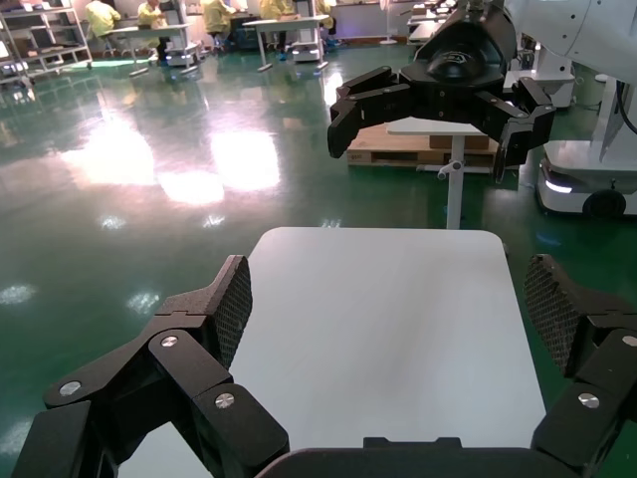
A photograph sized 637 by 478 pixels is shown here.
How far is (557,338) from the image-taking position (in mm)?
128

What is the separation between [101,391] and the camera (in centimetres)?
9.6

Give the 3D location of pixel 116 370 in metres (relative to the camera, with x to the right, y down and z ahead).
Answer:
(-0.046, 0.030, 0.102)

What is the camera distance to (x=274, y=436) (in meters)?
0.079

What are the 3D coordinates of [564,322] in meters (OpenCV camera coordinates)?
(0.073, 0.025, 0.123)

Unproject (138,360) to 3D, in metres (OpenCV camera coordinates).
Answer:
(-0.044, 0.030, 0.109)

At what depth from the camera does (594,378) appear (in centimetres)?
8.6

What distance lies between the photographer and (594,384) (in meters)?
0.084

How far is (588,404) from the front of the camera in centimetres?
8.0

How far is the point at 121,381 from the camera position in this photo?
0.335 feet

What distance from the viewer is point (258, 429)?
8.1 centimetres

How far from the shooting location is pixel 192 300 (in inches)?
5.17

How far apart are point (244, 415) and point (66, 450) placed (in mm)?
31
